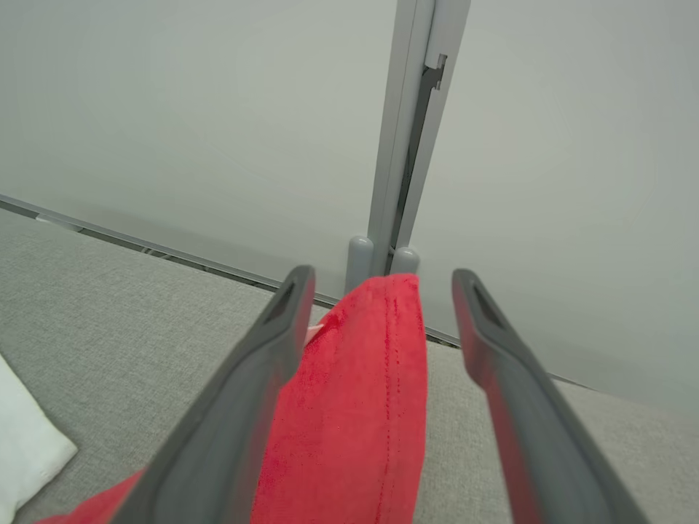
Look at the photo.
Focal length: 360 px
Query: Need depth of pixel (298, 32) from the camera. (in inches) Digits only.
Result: 14.6
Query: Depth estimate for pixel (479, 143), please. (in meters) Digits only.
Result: 0.382
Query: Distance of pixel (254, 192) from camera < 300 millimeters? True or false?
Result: false
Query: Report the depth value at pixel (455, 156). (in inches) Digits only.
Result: 15.8
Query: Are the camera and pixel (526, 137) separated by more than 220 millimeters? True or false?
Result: true
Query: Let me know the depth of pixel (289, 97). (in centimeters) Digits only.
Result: 42.1
